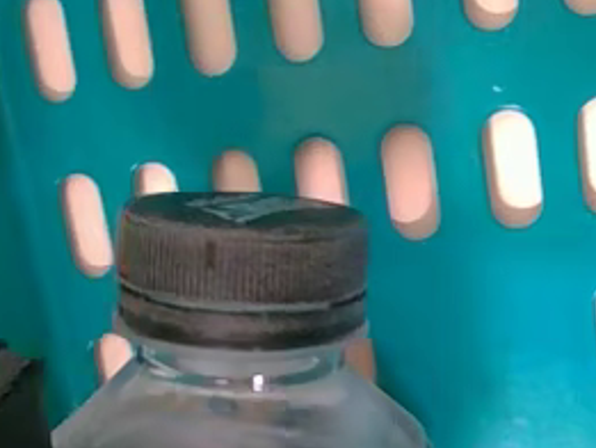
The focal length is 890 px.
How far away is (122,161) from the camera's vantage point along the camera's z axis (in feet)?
0.637

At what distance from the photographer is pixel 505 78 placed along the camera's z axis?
0.168 m

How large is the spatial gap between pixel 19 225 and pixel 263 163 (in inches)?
2.15

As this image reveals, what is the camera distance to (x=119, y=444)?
5.34 inches

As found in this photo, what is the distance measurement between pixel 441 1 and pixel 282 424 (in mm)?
86

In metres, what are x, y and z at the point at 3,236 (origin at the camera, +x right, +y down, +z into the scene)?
(-0.060, 0.003, 0.195)

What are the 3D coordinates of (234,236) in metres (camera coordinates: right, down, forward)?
(-0.009, 0.002, 0.131)

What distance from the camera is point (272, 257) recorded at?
0.132m

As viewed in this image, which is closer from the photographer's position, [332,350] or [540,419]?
[332,350]

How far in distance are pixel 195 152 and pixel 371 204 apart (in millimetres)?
38

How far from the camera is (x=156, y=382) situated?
14.1cm

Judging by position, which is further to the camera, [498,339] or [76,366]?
[76,366]

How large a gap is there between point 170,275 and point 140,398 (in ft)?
0.069

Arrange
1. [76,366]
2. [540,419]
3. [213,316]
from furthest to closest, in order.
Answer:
[76,366], [540,419], [213,316]

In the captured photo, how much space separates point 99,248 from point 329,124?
0.058 m

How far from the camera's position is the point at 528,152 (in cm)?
16.9

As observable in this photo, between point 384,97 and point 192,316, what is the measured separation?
0.215 ft

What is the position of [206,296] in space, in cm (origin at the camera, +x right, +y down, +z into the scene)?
(-1.3, 1.1, 13.3)

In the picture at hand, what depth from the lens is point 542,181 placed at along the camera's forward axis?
16.9 cm

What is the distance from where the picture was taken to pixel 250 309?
0.133 meters

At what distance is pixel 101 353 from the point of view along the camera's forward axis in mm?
201

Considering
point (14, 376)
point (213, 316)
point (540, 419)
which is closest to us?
point (14, 376)

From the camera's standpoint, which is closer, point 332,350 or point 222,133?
point 332,350
